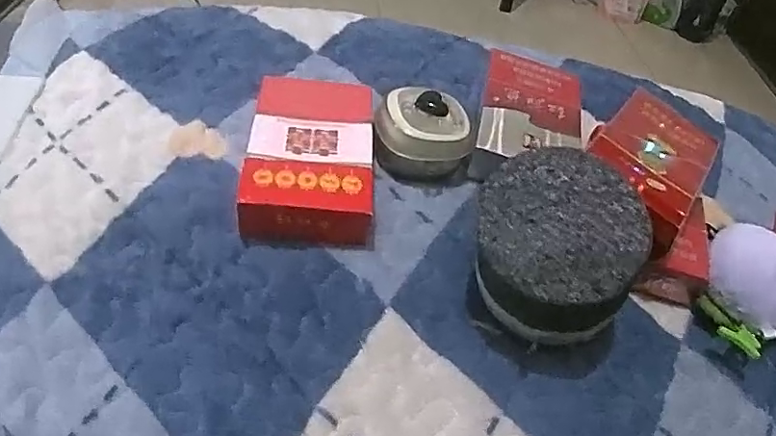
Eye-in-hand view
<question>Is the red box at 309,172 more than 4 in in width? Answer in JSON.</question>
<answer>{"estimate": false}</answer>
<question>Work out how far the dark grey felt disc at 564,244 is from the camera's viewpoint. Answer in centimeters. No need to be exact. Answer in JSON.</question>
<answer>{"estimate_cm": 19}</answer>
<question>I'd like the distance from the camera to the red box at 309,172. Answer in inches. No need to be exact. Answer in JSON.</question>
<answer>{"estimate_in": 9}</answer>
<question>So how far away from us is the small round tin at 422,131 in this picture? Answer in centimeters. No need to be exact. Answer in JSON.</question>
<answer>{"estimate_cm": 27}</answer>
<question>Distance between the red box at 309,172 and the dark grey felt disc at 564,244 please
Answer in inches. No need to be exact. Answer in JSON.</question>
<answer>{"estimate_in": 4}</answer>
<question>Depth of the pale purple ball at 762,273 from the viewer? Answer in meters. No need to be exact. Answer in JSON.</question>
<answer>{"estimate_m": 0.23}</answer>
